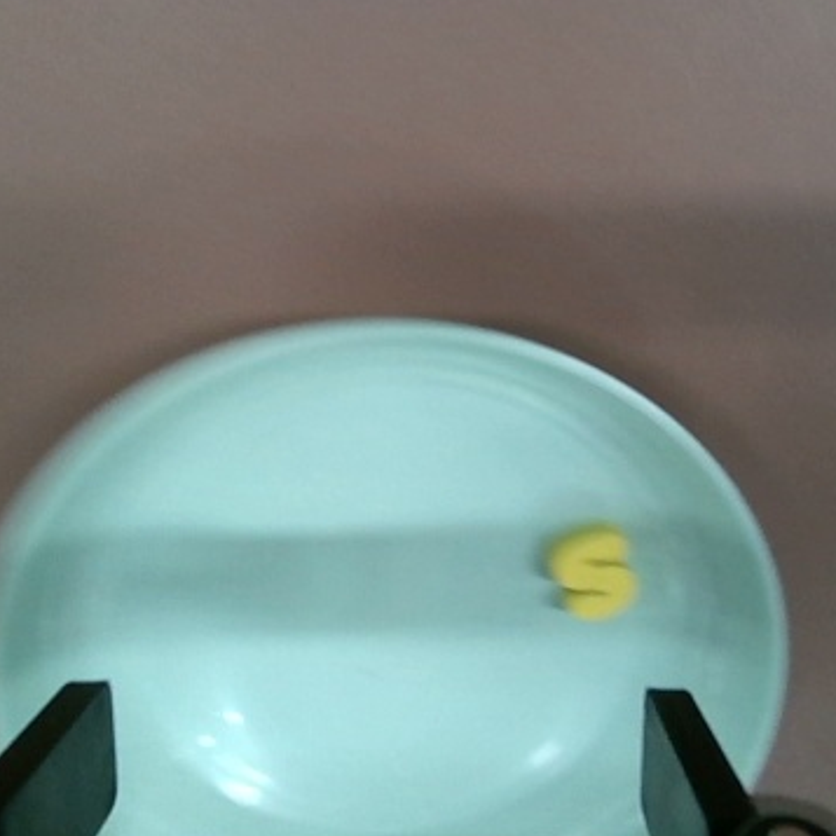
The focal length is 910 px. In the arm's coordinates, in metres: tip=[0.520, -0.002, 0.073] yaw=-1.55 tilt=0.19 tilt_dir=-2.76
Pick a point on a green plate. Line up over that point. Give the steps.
Green plate: at (291, 539)
Going straight down, the gripper lands at: (381, 532)
Offset right in the picture ~ -0.023 m
Offset up in the picture ~ -0.001 m
Picture right, in the arm's axes = (cos(yaw), sin(yaw)) = (cos(-1.55), sin(-1.55)) = (0.021, -1.000)
Picture up, in the arm's axes = (-sin(yaw), cos(yaw)) = (1.000, 0.021)
Move = offset right * picture right + offset up * picture up = -0.023 * (0.021, -1.000) + (-0.001) * (1.000, 0.021) = (-0.001, 0.023) m
Target = tip + move = (0.520, -0.002) + (-0.001, 0.023) = (0.519, 0.021) m
Length of the move = sqrt((-0.001)**2 + 0.023**2) = 0.023 m
Already lined up (within 0.02 m)? 0.023 >= 0.02, so no
